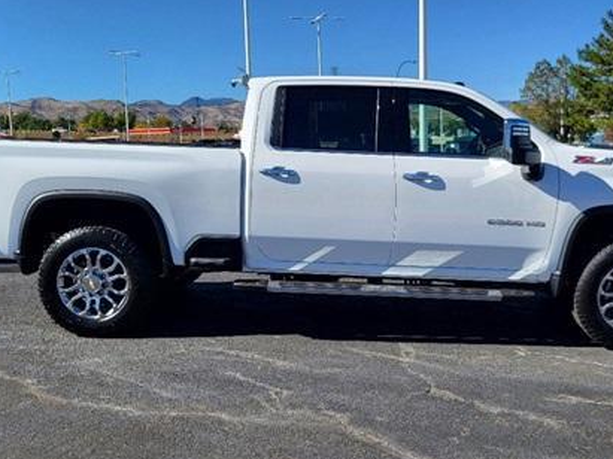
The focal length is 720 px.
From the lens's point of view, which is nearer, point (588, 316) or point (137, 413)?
point (137, 413)

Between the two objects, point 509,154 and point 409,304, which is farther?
point 409,304

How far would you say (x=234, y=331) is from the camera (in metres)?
6.04

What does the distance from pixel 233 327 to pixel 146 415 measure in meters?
1.98

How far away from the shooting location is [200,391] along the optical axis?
4632 mm

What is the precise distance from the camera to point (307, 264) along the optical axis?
5.65 metres

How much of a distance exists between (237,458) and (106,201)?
2.71m

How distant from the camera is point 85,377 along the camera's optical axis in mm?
4870

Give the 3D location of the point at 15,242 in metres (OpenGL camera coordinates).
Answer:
(-2.27, -0.10, -5.76)

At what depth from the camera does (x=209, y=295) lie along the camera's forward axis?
7404mm

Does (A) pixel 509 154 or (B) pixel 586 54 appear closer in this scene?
(A) pixel 509 154

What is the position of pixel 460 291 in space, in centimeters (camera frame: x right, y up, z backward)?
(117, -47, -544)

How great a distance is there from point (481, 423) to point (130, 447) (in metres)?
1.94

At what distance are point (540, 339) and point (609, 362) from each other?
0.69m

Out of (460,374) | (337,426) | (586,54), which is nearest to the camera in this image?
(337,426)

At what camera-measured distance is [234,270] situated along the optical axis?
573 centimetres

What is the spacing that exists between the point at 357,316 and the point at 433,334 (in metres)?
0.84

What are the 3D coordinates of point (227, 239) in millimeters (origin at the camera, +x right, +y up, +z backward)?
(-608, -74, -5616)

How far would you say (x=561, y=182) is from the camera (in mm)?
5364

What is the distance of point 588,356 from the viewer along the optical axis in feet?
17.7

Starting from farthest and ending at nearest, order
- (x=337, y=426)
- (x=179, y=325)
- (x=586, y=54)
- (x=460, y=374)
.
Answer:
(x=586, y=54) → (x=179, y=325) → (x=460, y=374) → (x=337, y=426)

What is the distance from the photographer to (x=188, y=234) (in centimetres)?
562

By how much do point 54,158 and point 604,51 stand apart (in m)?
44.9
